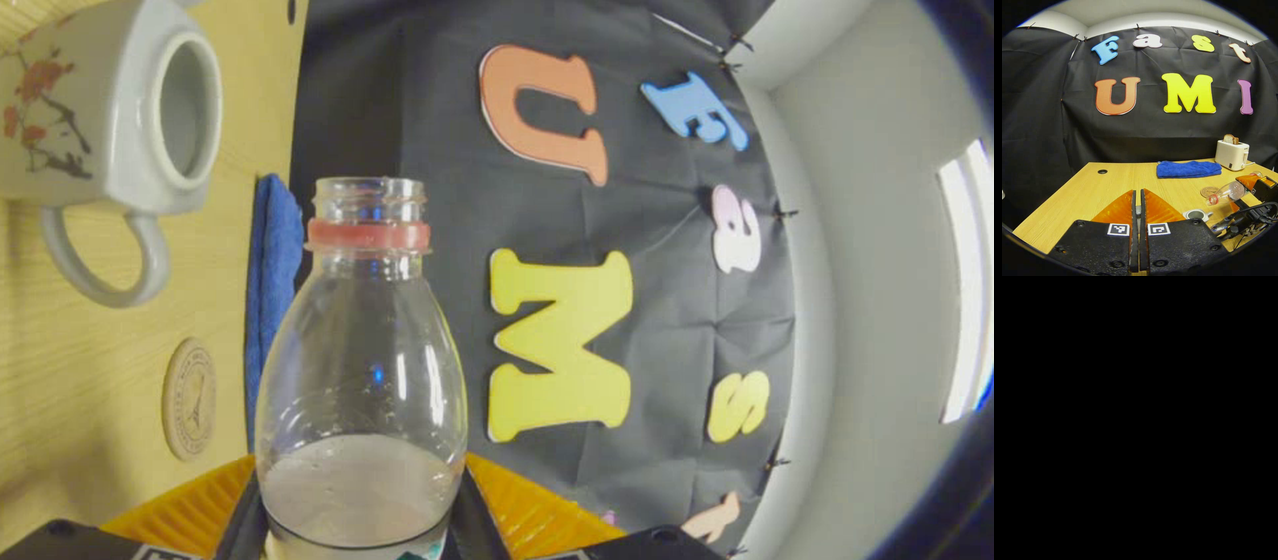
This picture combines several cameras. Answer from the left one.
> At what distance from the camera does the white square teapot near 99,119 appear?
58 millimetres
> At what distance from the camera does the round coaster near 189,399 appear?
243 millimetres
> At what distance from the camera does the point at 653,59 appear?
1056 millimetres
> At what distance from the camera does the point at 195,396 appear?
257 millimetres
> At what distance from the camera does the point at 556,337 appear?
758 millimetres
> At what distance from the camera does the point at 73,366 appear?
116 millimetres
